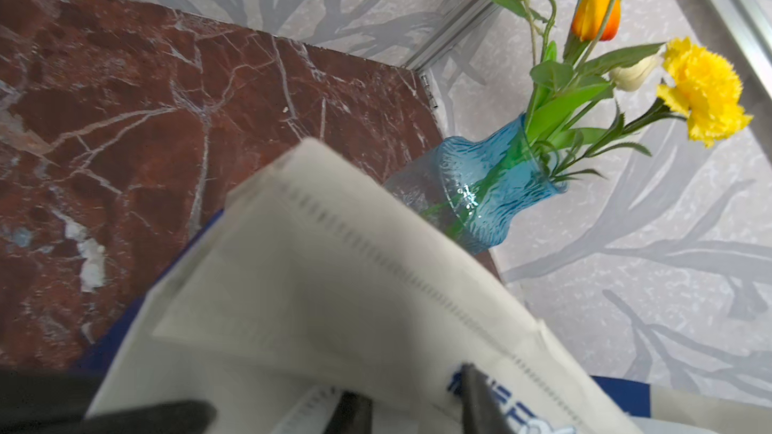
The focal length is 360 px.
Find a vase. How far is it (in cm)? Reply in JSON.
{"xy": [471, 183], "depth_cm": 36.2}
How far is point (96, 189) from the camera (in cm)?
25.0
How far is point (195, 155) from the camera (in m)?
0.31
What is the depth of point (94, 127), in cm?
26.4
